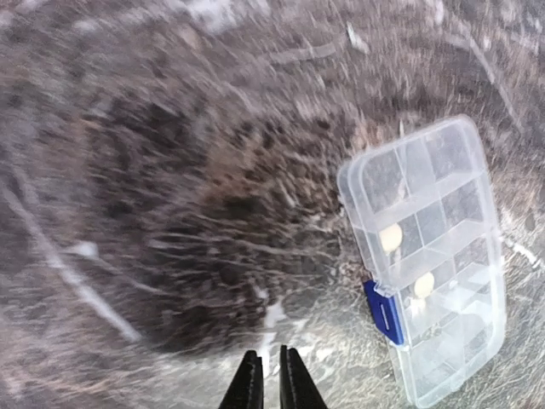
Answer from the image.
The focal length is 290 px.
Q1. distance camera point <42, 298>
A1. About 0.095 m.

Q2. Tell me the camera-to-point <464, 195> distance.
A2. About 0.123 m.

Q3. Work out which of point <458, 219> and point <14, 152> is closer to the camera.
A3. Point <14, 152>.

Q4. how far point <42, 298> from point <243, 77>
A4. About 0.124 m.

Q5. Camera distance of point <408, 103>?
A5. About 0.116 m.

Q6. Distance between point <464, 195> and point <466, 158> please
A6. About 0.019 m.

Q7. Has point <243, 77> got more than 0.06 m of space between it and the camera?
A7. Yes.

